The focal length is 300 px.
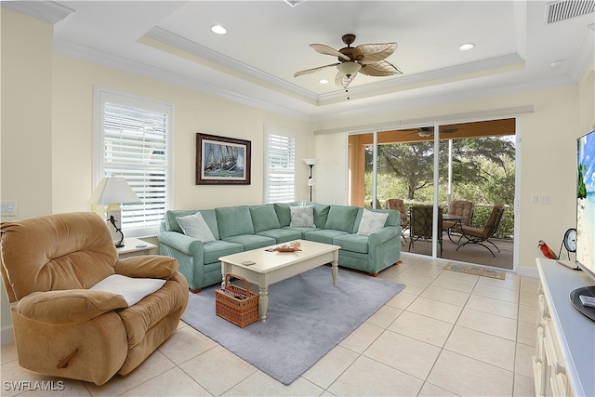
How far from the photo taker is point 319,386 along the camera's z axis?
6.47 feet

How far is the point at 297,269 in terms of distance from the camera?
3240mm

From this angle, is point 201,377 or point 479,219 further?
point 479,219

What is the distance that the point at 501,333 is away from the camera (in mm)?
2664

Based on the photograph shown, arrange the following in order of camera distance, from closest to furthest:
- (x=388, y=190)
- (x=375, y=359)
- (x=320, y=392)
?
(x=320, y=392)
(x=375, y=359)
(x=388, y=190)

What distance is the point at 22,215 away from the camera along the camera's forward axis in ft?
8.11

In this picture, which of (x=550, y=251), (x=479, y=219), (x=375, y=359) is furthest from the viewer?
(x=479, y=219)

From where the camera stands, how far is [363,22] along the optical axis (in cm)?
305

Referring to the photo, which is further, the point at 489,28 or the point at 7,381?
the point at 489,28

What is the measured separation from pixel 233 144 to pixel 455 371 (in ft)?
13.7

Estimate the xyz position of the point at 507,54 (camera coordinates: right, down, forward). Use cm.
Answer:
(260, -179, 376)

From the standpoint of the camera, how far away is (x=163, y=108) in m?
4.04

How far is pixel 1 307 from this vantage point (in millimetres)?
2410

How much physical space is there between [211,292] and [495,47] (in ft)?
14.5

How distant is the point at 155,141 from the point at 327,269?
3015mm

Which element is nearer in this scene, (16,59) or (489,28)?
(16,59)

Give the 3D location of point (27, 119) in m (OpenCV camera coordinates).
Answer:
(-2.20, -0.64, 2.46)

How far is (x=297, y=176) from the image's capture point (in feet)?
20.9

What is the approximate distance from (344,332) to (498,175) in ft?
11.9

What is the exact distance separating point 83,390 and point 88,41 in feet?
10.4

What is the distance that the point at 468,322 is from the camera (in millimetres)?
2873

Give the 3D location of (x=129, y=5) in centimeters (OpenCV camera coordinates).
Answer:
(-137, -158, 247)

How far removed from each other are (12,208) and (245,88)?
3253 mm
